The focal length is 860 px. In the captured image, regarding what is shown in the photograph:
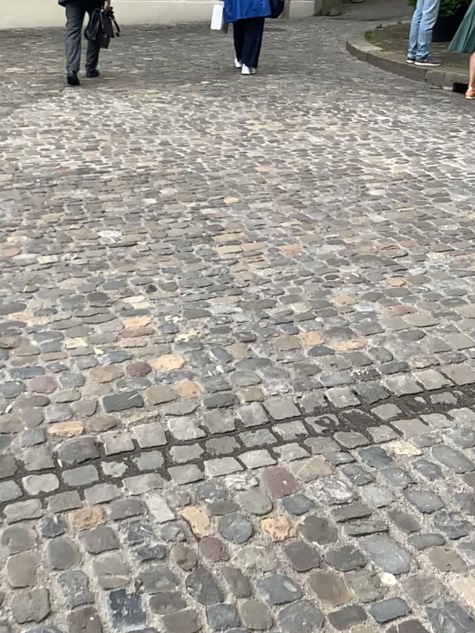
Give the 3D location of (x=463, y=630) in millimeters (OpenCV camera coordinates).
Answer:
(469, 648, 1858)

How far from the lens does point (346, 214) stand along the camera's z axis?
448 centimetres

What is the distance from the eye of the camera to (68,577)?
1986 mm

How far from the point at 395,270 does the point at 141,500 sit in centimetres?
189

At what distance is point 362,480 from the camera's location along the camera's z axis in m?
2.37

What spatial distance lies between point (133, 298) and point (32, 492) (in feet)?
4.13

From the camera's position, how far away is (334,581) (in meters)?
1.99

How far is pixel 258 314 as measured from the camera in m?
3.32

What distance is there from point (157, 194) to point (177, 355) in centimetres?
195

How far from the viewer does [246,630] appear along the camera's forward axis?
6.08 ft

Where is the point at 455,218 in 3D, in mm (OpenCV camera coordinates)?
(1121, -506, 4453)

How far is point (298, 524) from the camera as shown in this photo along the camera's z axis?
2189mm

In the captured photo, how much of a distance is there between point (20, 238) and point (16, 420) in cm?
163

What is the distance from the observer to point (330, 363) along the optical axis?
9.83 ft

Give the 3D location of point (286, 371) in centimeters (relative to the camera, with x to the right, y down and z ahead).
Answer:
(16, 18, 293)

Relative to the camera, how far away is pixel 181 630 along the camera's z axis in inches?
72.7
